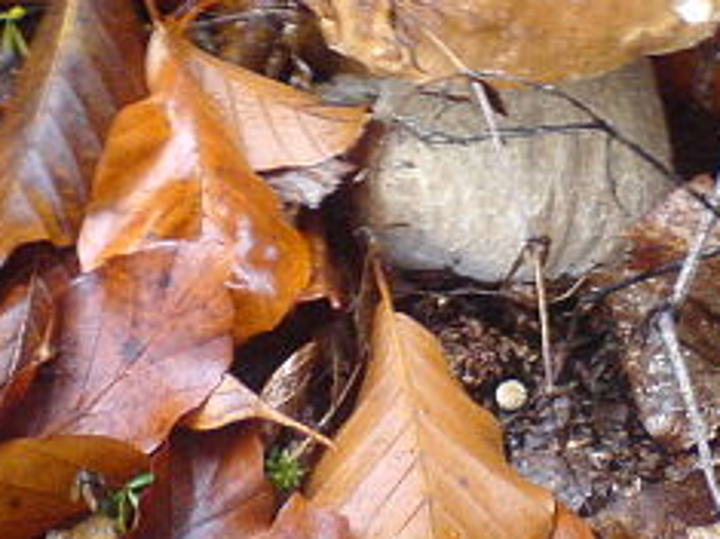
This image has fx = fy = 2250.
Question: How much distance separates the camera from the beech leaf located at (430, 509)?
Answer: 401 millimetres

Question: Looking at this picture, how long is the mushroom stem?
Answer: 63 millimetres

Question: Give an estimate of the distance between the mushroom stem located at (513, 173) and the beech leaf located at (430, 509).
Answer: 82 millimetres

